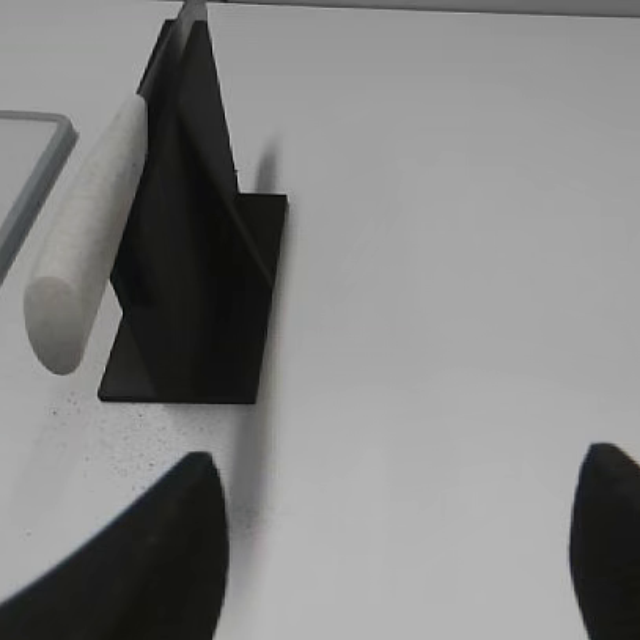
Question: would 640 millimeters of forward travel leave the gripper short of the stand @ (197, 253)
Options: Yes | No
Answer: No

Question: Would moving the gripper 94 millimeters in its pointing direction leave it still before the knife?
Options: No | Yes
Answer: Yes

Question: Which direction, left or right, aligns the end effector with the knife?
Options: right | left
Answer: left

Question: Should you shift left or right to be lined up with the stand?
Options: left | right
Answer: left

